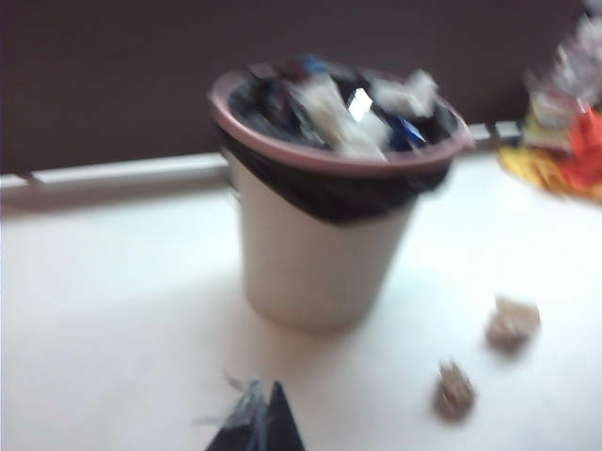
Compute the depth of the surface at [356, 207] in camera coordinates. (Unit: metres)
0.375 meters.
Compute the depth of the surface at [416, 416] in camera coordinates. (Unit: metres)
0.443 meters.
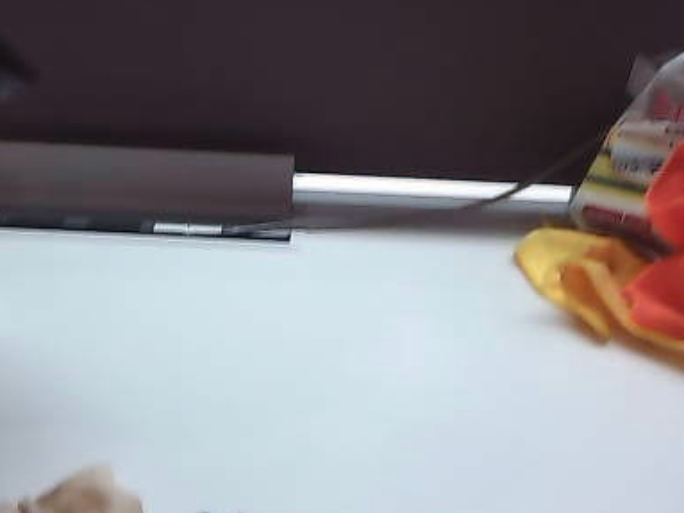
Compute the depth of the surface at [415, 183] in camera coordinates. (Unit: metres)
0.929 meters.
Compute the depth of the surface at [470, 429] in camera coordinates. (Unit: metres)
0.547 meters.
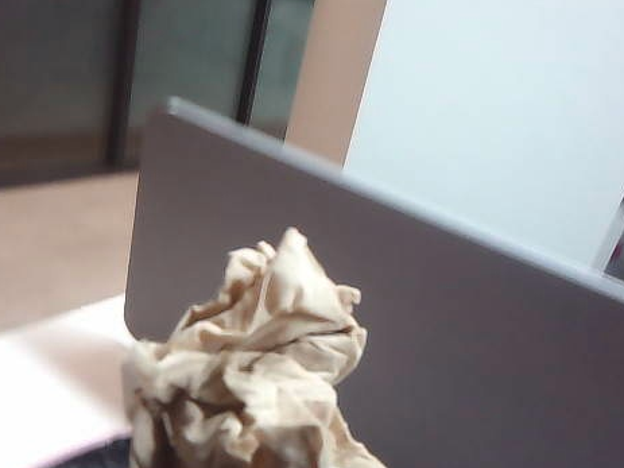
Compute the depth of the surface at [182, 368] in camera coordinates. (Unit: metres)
0.110 meters.
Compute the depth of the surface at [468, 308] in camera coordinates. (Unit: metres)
0.509 meters.
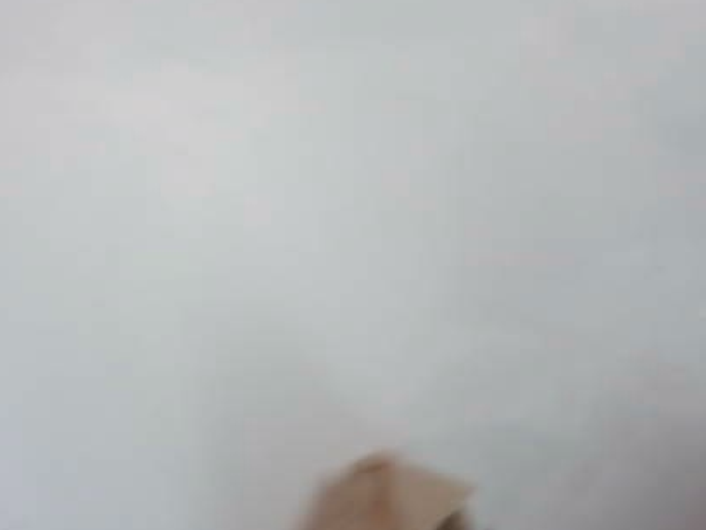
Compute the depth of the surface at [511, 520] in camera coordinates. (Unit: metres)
0.187 meters.
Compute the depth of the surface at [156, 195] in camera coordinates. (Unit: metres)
0.228 meters.
